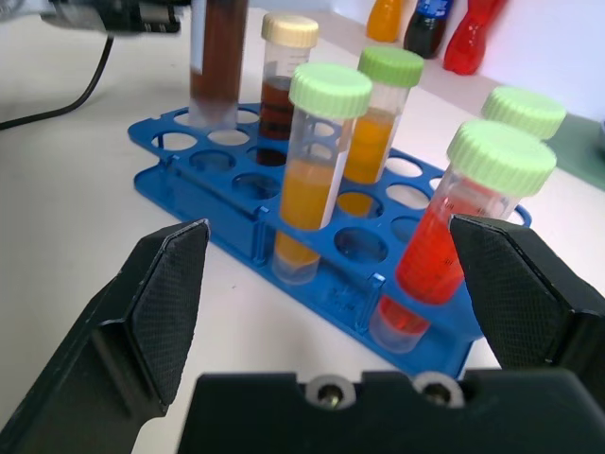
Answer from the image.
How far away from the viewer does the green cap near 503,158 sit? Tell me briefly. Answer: About 123 mm.
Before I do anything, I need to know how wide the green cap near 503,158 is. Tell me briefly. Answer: Roughly 32 mm.
